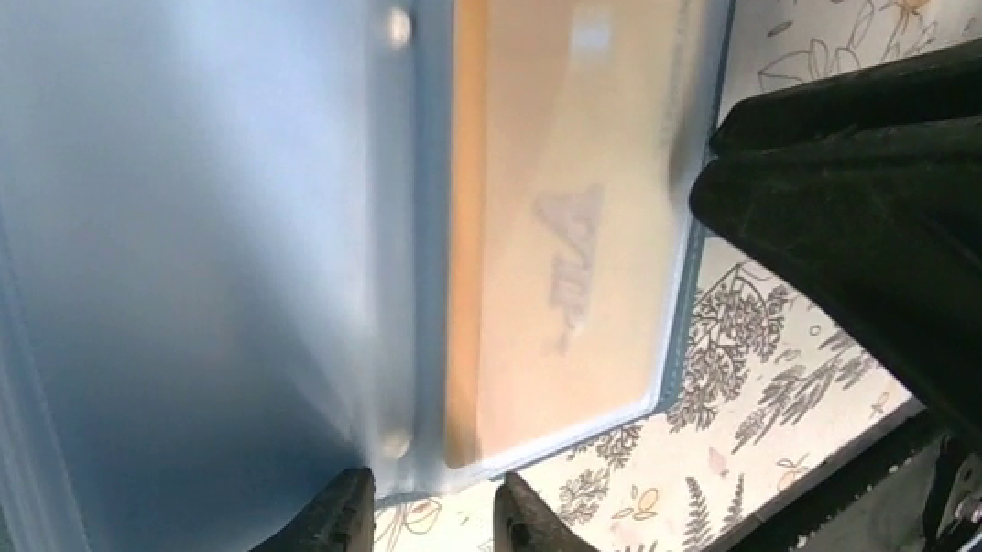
If the camera had to dodge the card holder at (297,167), which way should it dodge, right or left?
Answer: right
Of the two sideways gaps around the card holder at (297,167), is the gap to the left border the smaller one?
Answer: yes
